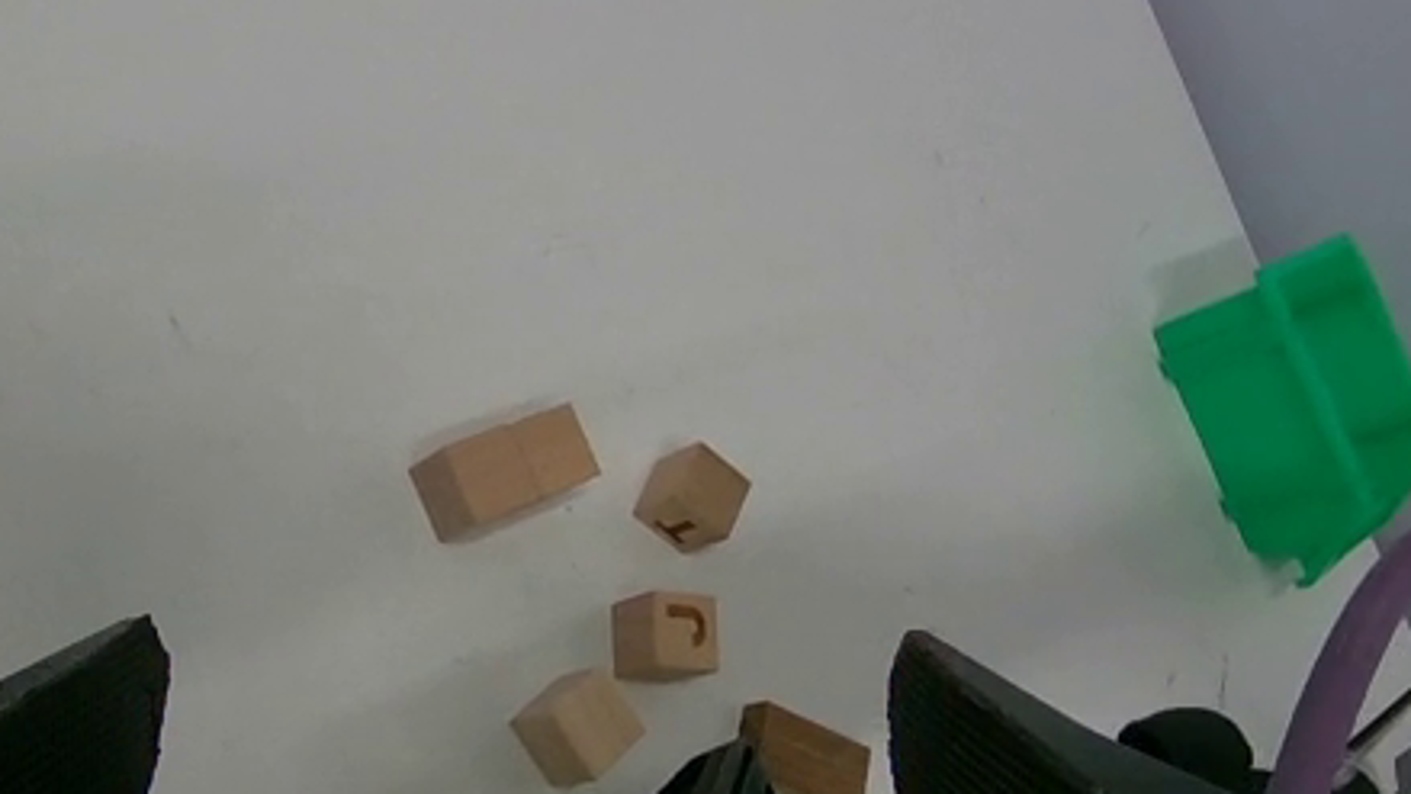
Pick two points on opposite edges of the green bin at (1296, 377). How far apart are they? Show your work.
True span ≈ 15.3 cm
Edge pixels: (1253, 290), (1365, 539)
Span in pixels = sqrt((1365 - 1253)^2 + (539 - 290)^2) = 273 px
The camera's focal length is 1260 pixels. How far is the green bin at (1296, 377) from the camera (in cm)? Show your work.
Distance = focal length * true span / span in pixels = 1260 * 15.3 / 273 = 70.6 cm
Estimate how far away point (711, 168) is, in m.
0.587
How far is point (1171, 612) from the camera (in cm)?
68.7
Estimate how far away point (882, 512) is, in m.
0.590
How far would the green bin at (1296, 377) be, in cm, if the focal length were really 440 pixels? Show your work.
Distance = focal length * true span / span in pixels = 440 * 15.3 / 273 = 24.7 cm
